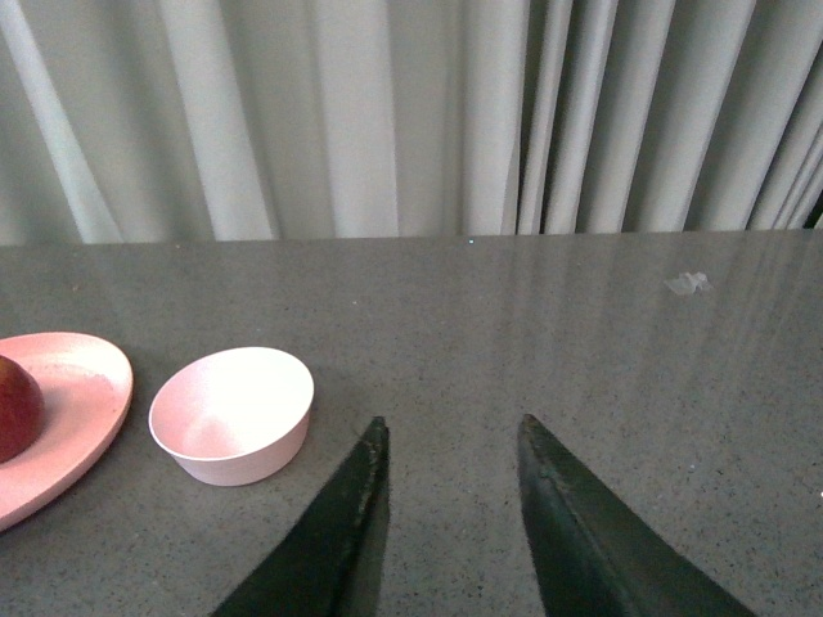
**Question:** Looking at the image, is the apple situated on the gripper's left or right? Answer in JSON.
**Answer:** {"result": "left"}

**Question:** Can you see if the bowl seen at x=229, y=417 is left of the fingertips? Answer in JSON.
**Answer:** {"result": true}

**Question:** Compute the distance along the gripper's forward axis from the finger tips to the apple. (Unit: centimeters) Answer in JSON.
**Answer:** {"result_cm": 22.1}

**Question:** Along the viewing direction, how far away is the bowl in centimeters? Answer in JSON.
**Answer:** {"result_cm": 42.1}

